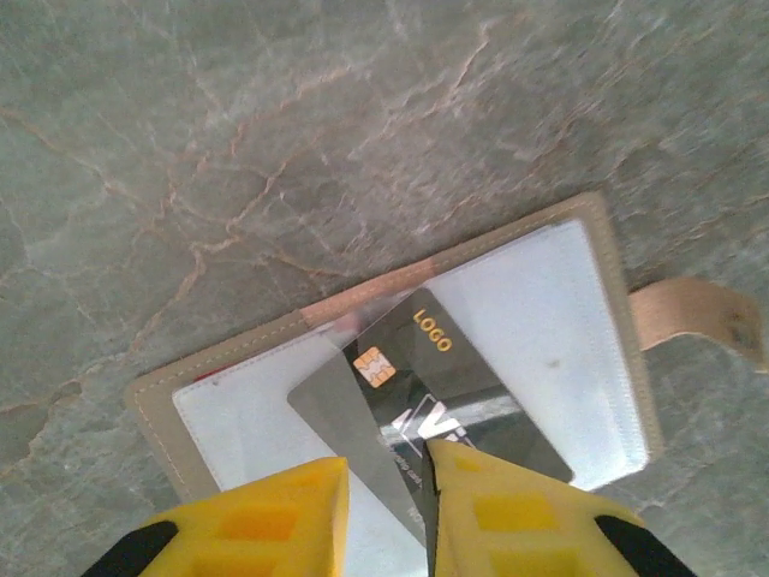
What's the approach distance from the fingertips to the dark grey credit card near <457, 392>? Roughly is fine.
=> 2 inches
How far do I need to slide sideways to line up with the dark grey credit card near <457, 392>? Roughly is fine.
=> right: 1 inch
is it lined up with the card holder near <547, 323> within 1 inch or not
=> nope
How far to go forward till I'm level with the card holder near <547, 323>? Roughly is fine.
=> 3 inches
